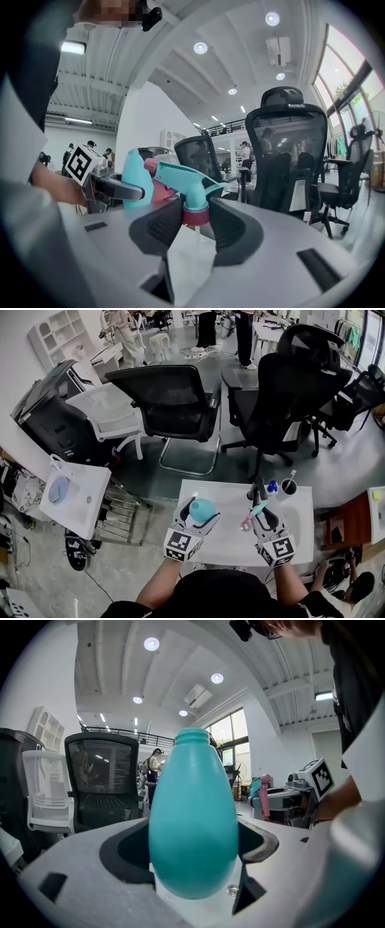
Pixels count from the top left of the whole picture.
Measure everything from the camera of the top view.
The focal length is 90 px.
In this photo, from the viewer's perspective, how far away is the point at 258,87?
4.038 meters

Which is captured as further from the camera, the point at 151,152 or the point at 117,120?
the point at 117,120

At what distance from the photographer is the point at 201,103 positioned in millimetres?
6049

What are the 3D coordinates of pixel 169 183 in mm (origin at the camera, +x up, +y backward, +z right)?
(-37, -106, -32)

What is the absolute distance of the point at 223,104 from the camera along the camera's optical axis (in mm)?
5433

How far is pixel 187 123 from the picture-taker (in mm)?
3843

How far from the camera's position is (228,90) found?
451.9 centimetres

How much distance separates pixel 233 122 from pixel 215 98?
209.6cm

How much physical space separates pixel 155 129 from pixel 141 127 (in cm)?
44.9

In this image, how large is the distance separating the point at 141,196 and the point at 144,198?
1.1cm

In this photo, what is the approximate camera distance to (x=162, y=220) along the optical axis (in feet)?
0.225

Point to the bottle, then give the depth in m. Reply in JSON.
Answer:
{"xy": [135, 179], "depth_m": 0.161}

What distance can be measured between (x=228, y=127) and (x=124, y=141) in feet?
19.507

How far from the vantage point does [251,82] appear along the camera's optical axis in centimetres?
398.9

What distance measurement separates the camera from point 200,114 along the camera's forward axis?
643.0cm

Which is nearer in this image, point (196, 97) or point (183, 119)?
point (183, 119)

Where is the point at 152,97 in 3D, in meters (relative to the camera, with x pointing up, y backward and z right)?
(1.822, -2.540, -1.432)

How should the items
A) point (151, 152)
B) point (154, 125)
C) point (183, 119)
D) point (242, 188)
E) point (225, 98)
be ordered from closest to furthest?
point (242, 188) < point (151, 152) < point (154, 125) < point (183, 119) < point (225, 98)
